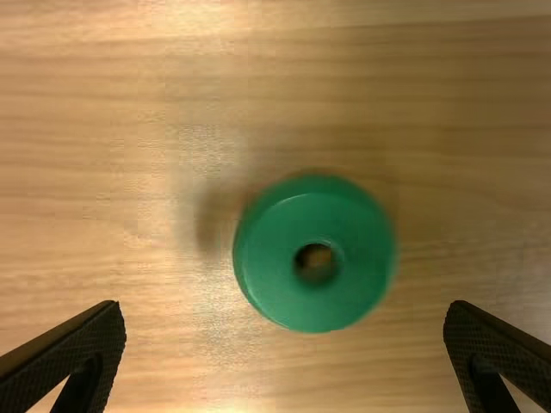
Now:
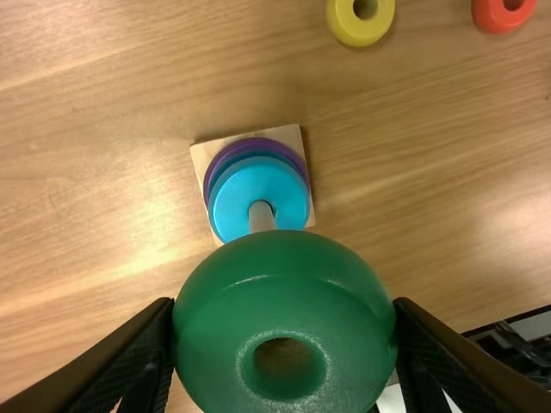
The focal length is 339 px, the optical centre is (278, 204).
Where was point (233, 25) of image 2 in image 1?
out of view
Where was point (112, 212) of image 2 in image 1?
out of view
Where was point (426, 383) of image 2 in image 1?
on the gripper
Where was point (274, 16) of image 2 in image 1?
out of view
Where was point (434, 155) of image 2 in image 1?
out of view
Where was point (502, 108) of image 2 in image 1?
out of view
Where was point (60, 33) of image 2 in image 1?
out of view
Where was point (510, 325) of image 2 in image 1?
out of view
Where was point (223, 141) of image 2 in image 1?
out of view
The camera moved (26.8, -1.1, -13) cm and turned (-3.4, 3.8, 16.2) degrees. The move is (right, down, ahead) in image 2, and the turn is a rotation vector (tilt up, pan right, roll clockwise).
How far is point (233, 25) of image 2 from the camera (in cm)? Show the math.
In image 1: out of view, so can't triangulate
Estimated depth ≈ 24.4 cm
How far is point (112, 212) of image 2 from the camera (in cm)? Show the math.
In image 1: out of view, so can't triangulate
Estimated depth ≈ 27.4 cm
